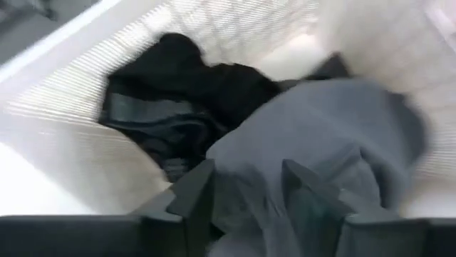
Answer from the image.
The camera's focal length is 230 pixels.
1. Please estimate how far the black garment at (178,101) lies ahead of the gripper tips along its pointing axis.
147 mm or so.
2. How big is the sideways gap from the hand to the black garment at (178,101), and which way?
I'd say 66 mm left.
